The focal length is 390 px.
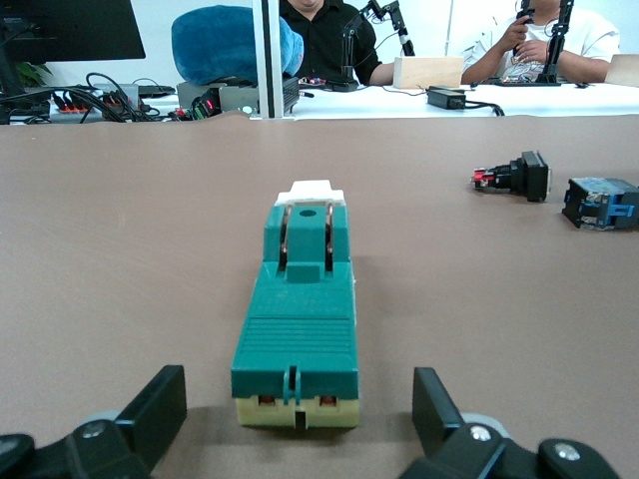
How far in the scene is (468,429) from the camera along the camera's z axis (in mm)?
106

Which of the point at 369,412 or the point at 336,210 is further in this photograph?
the point at 336,210

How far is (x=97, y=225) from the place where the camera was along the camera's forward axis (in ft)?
0.985

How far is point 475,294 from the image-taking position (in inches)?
8.35

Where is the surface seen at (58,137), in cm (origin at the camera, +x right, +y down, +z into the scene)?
(-40.3, -16.3, 58.5)

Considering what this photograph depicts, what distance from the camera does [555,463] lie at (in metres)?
0.092

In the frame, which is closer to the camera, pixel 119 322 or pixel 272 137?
pixel 119 322

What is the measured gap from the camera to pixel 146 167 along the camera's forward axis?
438 millimetres

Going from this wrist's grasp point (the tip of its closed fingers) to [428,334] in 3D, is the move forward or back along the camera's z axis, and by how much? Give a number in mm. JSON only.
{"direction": "forward", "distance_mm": 20}

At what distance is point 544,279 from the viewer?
224 millimetres

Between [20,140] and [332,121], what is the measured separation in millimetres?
482

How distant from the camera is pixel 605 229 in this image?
281 millimetres

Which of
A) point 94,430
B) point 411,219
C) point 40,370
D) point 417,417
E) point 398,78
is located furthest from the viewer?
point 398,78

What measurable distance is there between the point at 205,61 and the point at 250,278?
71.9 centimetres

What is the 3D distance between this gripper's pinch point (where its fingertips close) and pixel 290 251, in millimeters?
61

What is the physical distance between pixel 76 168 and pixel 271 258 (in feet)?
1.220

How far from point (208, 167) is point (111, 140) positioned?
0.235 m

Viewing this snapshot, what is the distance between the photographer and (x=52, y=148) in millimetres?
527

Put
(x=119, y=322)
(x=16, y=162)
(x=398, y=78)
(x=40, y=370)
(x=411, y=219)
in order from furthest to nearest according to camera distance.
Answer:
(x=398, y=78) > (x=16, y=162) > (x=411, y=219) > (x=119, y=322) > (x=40, y=370)

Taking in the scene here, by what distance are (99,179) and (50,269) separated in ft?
0.634

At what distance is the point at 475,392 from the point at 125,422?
0.414 ft

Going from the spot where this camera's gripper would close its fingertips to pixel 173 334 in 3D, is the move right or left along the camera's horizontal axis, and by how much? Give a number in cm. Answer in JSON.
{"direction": "left", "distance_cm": 6.2}

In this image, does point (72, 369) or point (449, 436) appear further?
point (72, 369)

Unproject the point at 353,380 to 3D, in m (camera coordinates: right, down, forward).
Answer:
(0.010, 0.046, 0.128)

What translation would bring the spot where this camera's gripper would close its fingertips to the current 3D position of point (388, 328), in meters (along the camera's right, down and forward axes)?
(0.043, -0.021, 0.024)

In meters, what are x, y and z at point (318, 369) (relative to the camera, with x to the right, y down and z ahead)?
(-0.002, 0.042, 0.128)

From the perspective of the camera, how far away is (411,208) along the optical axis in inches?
12.72
